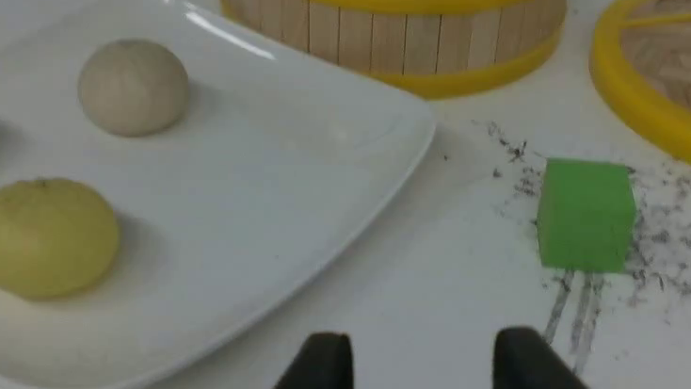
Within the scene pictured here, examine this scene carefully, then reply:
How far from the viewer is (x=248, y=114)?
443 mm

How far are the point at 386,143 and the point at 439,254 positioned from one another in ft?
0.234

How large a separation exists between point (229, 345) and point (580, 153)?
213mm

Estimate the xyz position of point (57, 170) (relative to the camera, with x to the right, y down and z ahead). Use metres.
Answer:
(-0.132, -0.011, 0.401)

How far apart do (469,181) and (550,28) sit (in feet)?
0.444

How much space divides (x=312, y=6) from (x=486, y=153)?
121 mm

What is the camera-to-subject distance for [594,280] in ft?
1.195

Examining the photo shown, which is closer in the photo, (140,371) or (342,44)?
(140,371)

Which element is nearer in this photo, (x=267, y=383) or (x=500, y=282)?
(x=267, y=383)

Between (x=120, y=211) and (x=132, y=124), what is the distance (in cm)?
5.6

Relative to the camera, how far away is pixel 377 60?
0.464m

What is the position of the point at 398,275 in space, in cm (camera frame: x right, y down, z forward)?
(2.3, 3.4, 36.2)

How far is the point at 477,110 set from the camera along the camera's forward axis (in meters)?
0.465

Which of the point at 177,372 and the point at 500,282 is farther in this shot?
the point at 500,282

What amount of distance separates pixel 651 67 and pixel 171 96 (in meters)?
0.260

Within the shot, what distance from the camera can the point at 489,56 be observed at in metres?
0.471

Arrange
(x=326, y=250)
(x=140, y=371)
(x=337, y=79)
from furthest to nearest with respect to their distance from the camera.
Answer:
(x=337, y=79) > (x=326, y=250) > (x=140, y=371)

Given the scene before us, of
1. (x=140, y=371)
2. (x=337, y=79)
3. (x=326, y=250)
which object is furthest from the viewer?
(x=337, y=79)

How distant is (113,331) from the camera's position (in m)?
0.331

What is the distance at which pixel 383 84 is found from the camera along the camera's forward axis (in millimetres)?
439

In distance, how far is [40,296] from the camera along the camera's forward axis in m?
0.333

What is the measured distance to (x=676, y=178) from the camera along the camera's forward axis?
42.1 centimetres

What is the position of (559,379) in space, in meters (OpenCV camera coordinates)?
(0.025, 0.022, 0.099)
